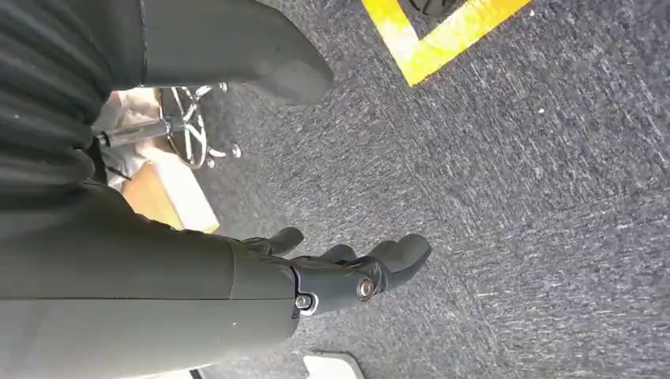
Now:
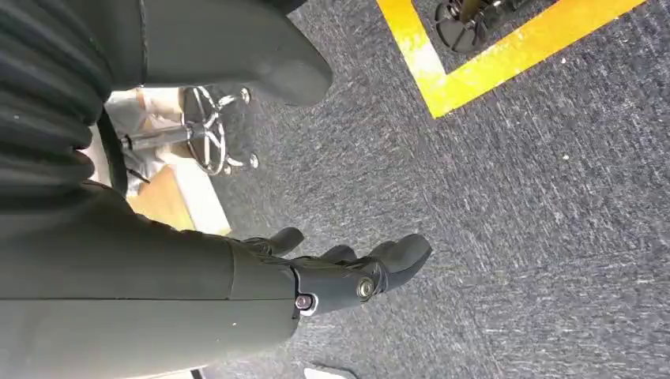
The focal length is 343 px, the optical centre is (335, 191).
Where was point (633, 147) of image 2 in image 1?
[604, 93]
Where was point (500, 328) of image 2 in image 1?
[491, 291]
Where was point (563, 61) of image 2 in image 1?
[532, 13]
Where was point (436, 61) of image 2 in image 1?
[408, 27]
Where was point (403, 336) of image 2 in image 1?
[397, 312]
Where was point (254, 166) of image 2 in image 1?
[237, 156]
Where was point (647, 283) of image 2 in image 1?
[627, 227]
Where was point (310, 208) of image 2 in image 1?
[296, 192]
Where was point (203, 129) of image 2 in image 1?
[182, 122]
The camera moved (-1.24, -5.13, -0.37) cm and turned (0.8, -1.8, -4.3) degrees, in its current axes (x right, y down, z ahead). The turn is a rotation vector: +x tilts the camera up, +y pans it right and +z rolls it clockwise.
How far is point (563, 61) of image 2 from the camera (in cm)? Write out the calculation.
Match in image 1: (532, 13)
Lens distortion: small
Without the rotation = (532, 13) rotated by (-0.8, 1.8, 4.3) degrees = (558, 31)
Shift in y = 31 - 61 = -30 px
Pixels from centre = 31 - 191 = -160 px
Depth = (focal length × move down - pixels from centre × move ahead) / shift = (343 × (-5.13) - (-160) × (-0.37)) / (-30) = (-1759.59 - 59.2) / (-30) = -1818.79 / (-30) = 60.6 cm
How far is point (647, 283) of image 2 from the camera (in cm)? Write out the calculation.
Match in image 1: (627, 227)
Lens distortion: small
Without the rotation = (627, 227) rotated by (-0.8, 1.8, 4.3) degrees = (643, 256)
Shift in y = 256 - 283 = -27 px
Pixels from centre = 256 - 191 = 65 px
Depth = (focal length × move down - pixels from centre × move ahead) / shift = (343 × (-5.13) - 65 × (-0.37)) / (-27) = (-1759.59 - (-24.05)) / (-27) = -1735.54 / (-27) = 64.3 cm
